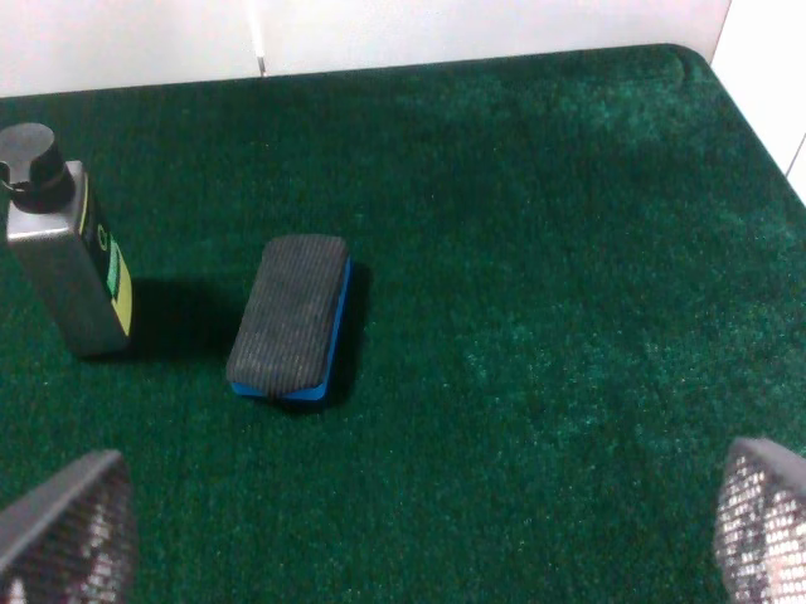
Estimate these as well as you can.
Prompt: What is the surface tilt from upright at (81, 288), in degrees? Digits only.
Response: 1

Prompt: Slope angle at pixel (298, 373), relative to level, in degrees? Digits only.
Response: 20

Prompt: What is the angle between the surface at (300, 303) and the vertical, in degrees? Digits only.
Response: 87

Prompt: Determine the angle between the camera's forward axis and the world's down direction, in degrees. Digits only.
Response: 40

